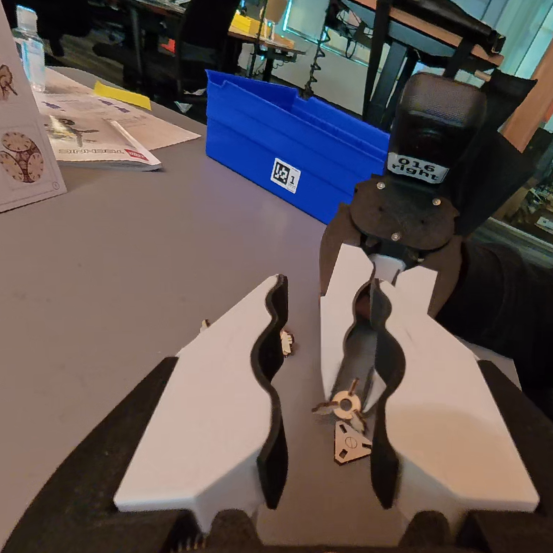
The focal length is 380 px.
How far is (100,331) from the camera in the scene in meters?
0.250

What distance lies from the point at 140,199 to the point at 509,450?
40.1 centimetres

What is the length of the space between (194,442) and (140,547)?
0.063 feet

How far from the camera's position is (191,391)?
0.281 feet

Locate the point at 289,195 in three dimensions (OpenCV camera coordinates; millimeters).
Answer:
(24, -103, 518)

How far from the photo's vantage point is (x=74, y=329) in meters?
0.246

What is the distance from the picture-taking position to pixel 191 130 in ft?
2.188

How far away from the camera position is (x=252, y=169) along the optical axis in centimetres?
54.1

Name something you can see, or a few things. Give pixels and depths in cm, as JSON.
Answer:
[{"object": "wooden triangle", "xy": [349, 446], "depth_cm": 21.4}]

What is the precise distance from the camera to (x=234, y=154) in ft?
1.800

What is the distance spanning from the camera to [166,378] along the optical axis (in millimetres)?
90

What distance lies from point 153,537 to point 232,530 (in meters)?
0.012

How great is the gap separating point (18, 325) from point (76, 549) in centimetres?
21.4

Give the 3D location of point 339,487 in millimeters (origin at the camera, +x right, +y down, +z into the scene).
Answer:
(35, 114, 193)

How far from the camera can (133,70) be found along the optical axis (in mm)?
2271
